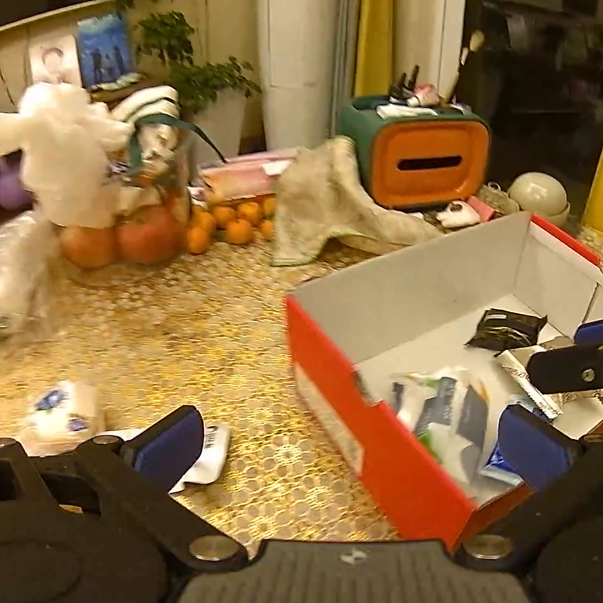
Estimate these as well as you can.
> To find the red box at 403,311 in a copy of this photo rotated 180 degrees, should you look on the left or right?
left
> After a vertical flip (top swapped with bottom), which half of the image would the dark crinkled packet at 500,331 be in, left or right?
right
